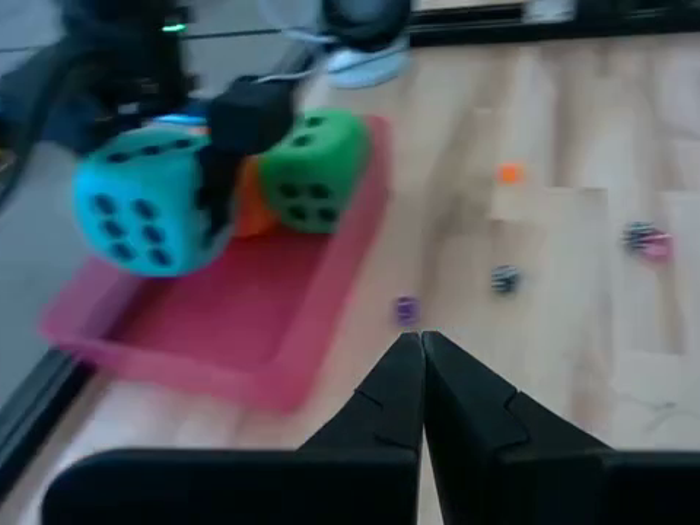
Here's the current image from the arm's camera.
Is the robot's tool lined up with the green die at x=311, y=166, allowing 3.2 centimetres of error?
no
The teal die at x=143, y=220 closer than 10 centimetres to the fingertips?
no
Do you know how far the fingertips are from the pink tray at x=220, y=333? Answer in a sentence.
Distance from the claw tips to the pink tray is estimated at 28.5 centimetres.
Is the green die at x=311, y=166 still farther away than 50 centimetres along the line the tool tip is pointing?
no
